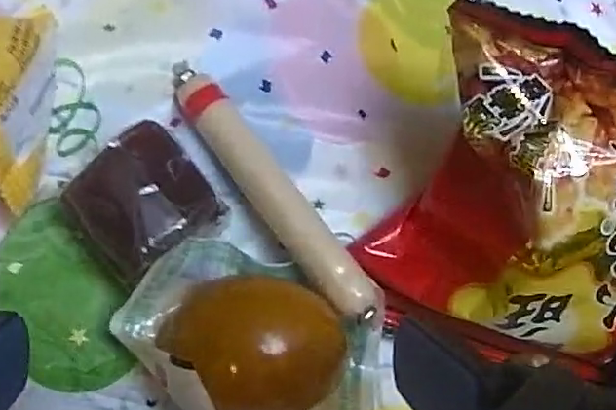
Query: If the sausage stick @ (276, 199) is to end up where the dark brown cake @ (139, 213) is now, must it go right or left in the camera view?
Result: left
Query: If the robot finishes with the dark brown cake @ (139, 213) and moves on to the sausage stick @ (276, 199), is its sideways motion in the image to the left or right?
Result: right
Query: If you ran np.flipud on the photo, which side would the red chip bag @ (554, 194) appear on, left or right?
Result: right
Query: Does the left half of the photo contain less or more of the red chip bag @ (554, 194) than the right half?
Result: less
